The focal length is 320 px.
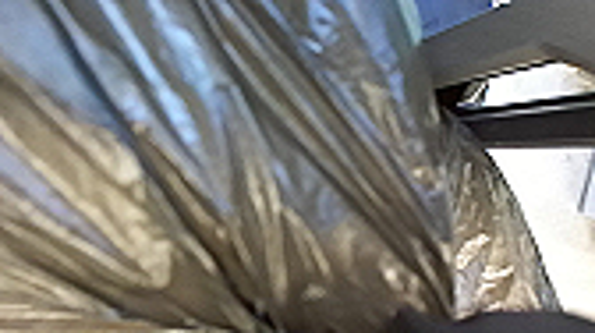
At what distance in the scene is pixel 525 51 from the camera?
0.155 m

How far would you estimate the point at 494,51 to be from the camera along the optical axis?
16.4cm

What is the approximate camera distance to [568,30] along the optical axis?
0.139 metres

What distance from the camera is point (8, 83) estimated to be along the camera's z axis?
0.093 metres

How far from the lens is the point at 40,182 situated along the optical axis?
0.315 ft

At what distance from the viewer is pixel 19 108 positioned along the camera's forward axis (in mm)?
96

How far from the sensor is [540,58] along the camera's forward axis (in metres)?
0.157

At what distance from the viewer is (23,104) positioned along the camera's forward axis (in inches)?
3.80
